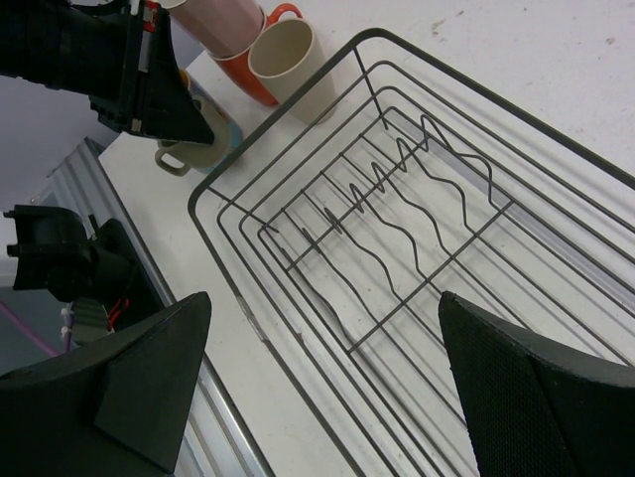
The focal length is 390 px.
the orange mug at 234,67 offset left or right	Left by 10 cm.
L/R of the beige ceramic mug at 285,55 w.r.t. gripper	Left.
